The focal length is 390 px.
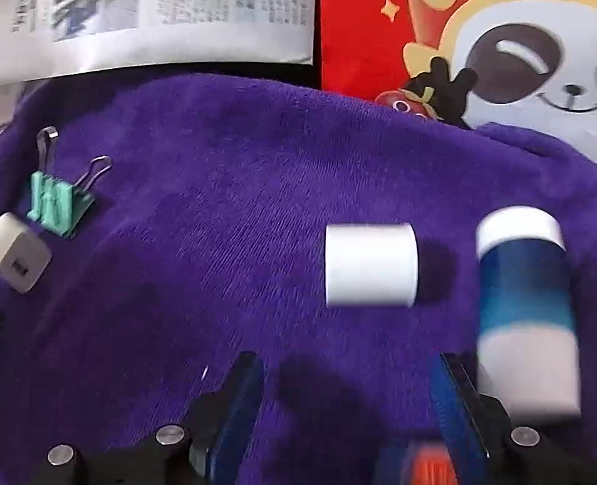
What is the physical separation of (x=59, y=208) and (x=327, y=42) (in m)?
0.156

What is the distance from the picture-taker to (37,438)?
0.399ft

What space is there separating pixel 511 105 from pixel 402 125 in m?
0.049

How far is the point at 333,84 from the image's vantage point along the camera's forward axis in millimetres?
177

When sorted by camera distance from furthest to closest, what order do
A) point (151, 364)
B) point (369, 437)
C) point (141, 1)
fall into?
point (141, 1)
point (151, 364)
point (369, 437)

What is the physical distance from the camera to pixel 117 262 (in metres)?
0.165

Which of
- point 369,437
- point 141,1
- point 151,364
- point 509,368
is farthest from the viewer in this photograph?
point 141,1

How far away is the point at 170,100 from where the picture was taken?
19.2 cm

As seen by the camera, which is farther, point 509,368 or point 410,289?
point 410,289

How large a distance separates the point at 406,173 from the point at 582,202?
79 millimetres

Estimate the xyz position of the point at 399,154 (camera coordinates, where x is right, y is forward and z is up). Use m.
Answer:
(0.044, 0.162, 0.039)

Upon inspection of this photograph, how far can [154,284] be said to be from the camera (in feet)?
0.517

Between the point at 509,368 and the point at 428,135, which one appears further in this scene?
the point at 428,135

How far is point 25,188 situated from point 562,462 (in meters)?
0.278

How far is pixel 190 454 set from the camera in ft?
0.235

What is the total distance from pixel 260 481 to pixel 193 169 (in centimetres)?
14.7

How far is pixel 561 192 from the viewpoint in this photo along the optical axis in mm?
132

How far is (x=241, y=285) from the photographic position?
0.154m

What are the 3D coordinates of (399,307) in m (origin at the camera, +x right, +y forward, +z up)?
(0.038, 0.143, -0.025)

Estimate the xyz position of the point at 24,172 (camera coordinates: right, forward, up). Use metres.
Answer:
(-0.175, 0.196, 0.046)

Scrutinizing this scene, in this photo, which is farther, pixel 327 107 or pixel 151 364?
pixel 327 107

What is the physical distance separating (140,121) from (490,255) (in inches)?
7.57

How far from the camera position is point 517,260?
0.114 meters
